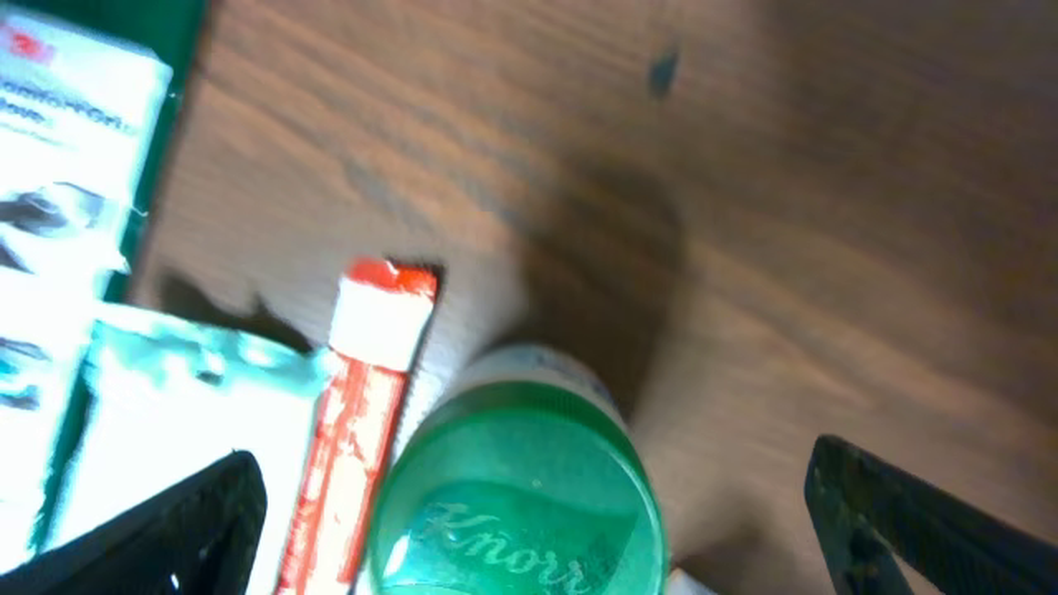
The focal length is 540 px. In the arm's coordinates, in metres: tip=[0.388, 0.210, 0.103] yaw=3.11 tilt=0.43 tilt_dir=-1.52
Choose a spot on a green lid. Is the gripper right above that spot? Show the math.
Green lid: at (516, 513)
Where the gripper would land: (527, 459)
Offset right in the image ≈ -0.003 m
Offset up in the image ≈ -0.012 m
Image right, in the arm's axes = (cos(yaw), sin(yaw)) = (cos(3.11), sin(3.11)) = (-1.000, 0.032)
Image up, in the arm's axes = (-sin(yaw), cos(yaw)) = (-0.032, -1.000)
Move = offset right · image right + offset up · image up = -0.003 · (-1.000, 0.032) + (-0.012) · (-0.032, -1.000) = (0.003, 0.012) m
New position = tip + move = (0.388, 0.210) + (0.003, 0.012) = (0.391, 0.222) m
Length of the move = √(0.003² + 0.012²) = 0.012 m
Lined up (within 0.02 m)? 0.012 < 0.02, so yes
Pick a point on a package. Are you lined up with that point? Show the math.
Package: at (93, 55)
Where the gripper would land: (527, 459)
Offset right in the image ≈ -0.156 m
Offset up in the image ≈ 0.117 m
Image right, in the arm's axes = (cos(yaw), sin(yaw)) = (cos(3.11), sin(3.11)) = (-1.000, 0.032)
Image up, in the arm's axes = (-sin(yaw), cos(yaw)) = (-0.032, -1.000)
Move = offset right · image right + offset up · image up = -0.156 · (-1.000, 0.032) + 0.117 · (-0.032, -1.000) = (0.152, -0.122) m
New position = tip + move = (0.388, 0.210) + (0.152, -0.122) = (0.540, 0.088) m
Length of the move = √(0.152² + (-0.122)²) = 0.195 m
Lined up (within 0.02 m)? 0.195 ≥ 0.02, so no
